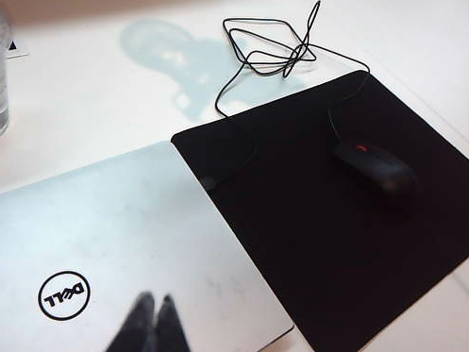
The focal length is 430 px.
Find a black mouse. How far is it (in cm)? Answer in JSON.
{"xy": [384, 170], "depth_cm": 50.0}
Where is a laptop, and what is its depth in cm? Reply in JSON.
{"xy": [30, 274], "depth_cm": 35.7}
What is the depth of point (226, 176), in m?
0.483
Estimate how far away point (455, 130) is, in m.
0.627
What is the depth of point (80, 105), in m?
0.517
